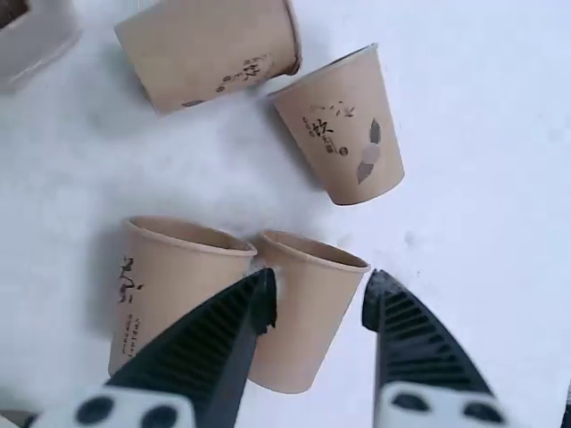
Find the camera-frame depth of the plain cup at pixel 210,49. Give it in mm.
204 millimetres

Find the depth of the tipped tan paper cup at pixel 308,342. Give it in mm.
230 millimetres

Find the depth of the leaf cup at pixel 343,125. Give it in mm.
224 millimetres

